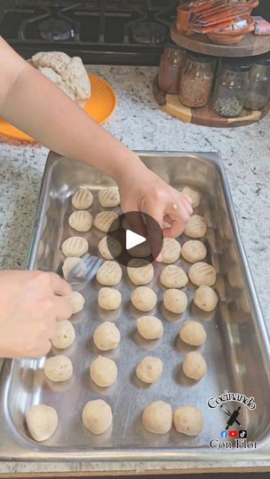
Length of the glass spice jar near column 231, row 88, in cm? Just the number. 9.5
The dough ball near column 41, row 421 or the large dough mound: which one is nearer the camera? dough ball
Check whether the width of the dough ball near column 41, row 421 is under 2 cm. No
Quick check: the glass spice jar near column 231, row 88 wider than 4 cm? Yes
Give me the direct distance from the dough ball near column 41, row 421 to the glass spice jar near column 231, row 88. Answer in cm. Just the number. 65.4
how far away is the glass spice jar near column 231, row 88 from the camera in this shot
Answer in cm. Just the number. 123.2
